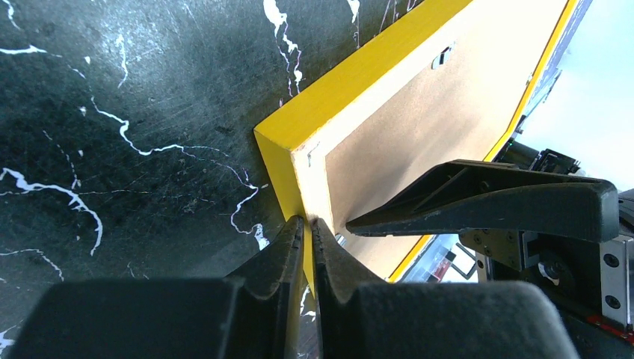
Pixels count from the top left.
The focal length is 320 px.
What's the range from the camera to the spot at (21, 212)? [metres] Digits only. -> 0.074
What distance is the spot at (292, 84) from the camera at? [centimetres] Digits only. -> 12.0
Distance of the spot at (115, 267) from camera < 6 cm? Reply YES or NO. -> NO
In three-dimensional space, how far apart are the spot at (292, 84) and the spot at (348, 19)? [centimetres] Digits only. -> 3.4
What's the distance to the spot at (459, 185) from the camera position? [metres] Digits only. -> 0.189
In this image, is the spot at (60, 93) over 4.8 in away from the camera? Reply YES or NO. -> NO
